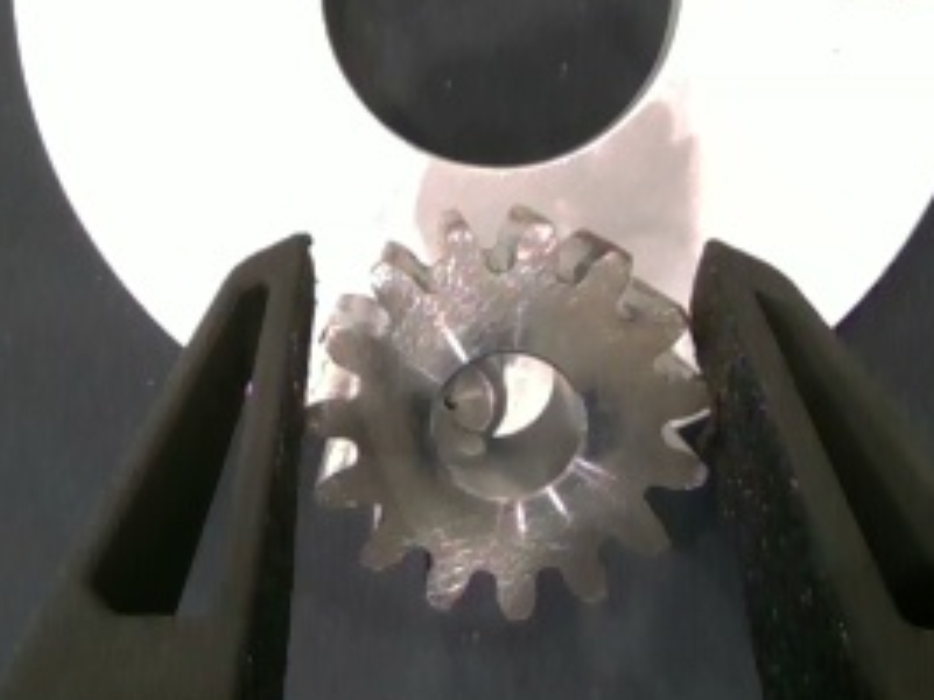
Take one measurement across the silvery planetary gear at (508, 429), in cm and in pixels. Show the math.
Real size ~ 4.3 cm
Opposite edges: (508, 218), (508, 617)
Size in the image = 617 - 218 = 399 px
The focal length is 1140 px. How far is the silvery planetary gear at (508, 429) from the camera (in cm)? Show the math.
Depth = focal length * real size / size in the image = 1140 * 4.3 / 399 = 12.3 cm
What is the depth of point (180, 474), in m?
0.09
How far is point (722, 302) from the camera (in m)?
0.11
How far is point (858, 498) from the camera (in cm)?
9.5
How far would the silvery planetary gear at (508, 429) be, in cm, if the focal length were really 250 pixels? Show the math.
Depth = focal length * real size / size in the image = 250 * 4.3 / 399 = 2.7 cm
